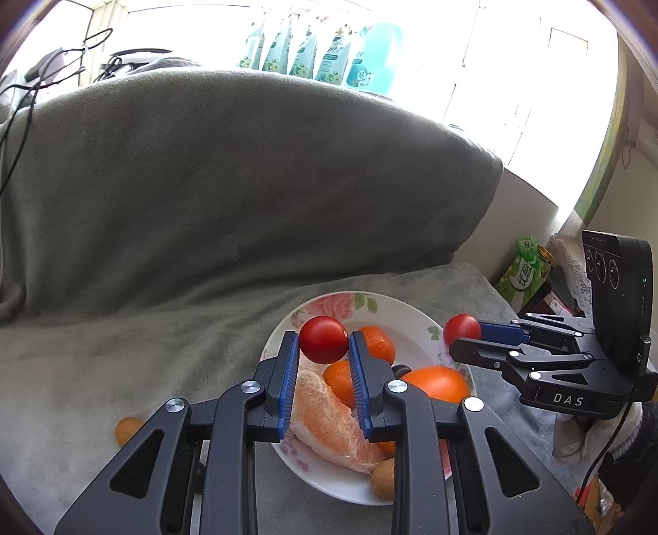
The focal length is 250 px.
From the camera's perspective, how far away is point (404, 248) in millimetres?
330

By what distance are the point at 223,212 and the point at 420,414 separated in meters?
0.197

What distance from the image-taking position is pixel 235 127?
0.153m

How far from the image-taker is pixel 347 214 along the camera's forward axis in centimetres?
25.2

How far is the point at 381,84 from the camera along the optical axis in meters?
0.433

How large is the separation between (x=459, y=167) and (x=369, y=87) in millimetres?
334

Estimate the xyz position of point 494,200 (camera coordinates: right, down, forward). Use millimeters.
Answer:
(314, -134, 377)

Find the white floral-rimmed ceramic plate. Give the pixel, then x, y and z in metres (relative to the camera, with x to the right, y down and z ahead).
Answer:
[329, 303], at (0.005, 0.026, 0.218)

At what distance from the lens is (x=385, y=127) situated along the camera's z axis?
0.658 feet

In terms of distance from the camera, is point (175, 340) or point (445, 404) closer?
point (445, 404)

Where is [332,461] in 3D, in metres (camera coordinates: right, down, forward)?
(0.005, 0.113, 0.122)

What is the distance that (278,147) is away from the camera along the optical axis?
0.585 ft

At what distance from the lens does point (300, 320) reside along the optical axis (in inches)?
7.77

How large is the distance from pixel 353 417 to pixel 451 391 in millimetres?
65

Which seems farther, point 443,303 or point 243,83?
point 443,303

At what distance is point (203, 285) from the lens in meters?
0.232

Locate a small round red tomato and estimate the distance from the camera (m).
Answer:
(324, 340), 0.117 m

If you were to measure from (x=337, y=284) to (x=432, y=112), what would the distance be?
1.285 m

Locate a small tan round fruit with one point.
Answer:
(128, 430)

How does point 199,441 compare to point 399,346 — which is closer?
point 199,441
